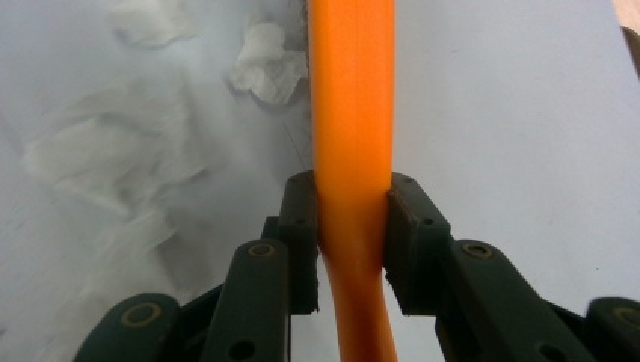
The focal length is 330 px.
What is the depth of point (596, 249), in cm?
19.5
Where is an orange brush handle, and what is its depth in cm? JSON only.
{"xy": [352, 27], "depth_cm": 8.2}
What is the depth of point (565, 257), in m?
0.191
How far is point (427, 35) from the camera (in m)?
0.164
